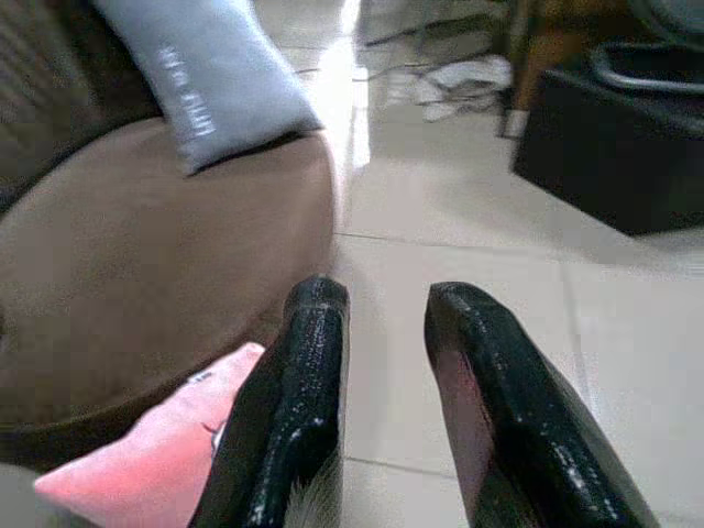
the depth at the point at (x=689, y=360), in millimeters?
Approximately 854 mm.
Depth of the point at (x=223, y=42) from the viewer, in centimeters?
I'd say 68.4 cm.
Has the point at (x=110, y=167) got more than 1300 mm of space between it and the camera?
no
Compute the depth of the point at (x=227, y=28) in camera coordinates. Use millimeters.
688 mm or so.
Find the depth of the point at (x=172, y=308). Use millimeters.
Its depth is about 556 mm.
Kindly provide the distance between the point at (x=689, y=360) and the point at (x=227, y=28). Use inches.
Close to 40.0 in.
